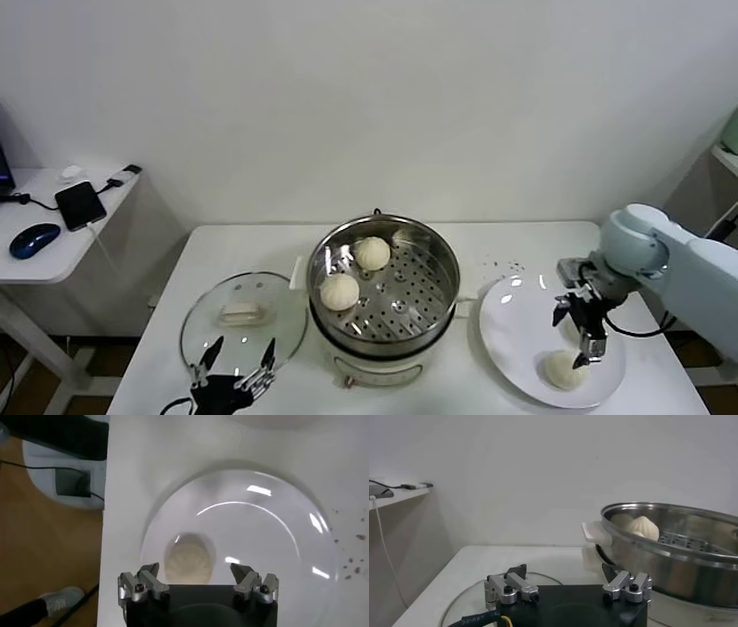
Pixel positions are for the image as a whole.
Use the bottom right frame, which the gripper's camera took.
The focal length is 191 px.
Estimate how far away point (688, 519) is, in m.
0.46
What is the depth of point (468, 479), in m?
0.64
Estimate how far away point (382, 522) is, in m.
0.68
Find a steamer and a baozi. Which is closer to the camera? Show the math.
Steamer: at (669, 550), depth ~ 24.6 cm
Baozi: at (642, 527), depth ~ 42.6 cm
Depths: 24.6 < 42.6
Answer: steamer
